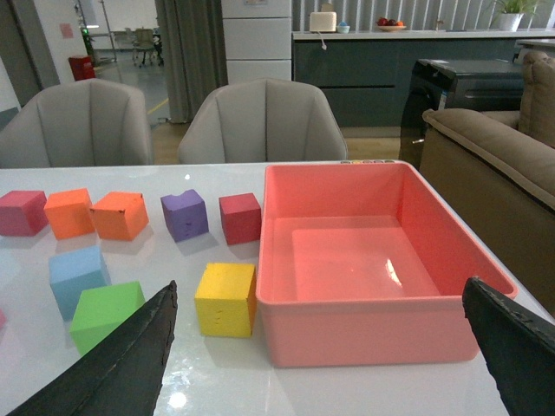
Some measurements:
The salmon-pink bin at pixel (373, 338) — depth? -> approx. 347 millimeters
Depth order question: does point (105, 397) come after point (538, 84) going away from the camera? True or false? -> false
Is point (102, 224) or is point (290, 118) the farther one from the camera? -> point (290, 118)
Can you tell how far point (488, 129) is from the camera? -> approx. 1318 millimeters
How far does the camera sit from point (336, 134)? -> approx. 990 millimeters
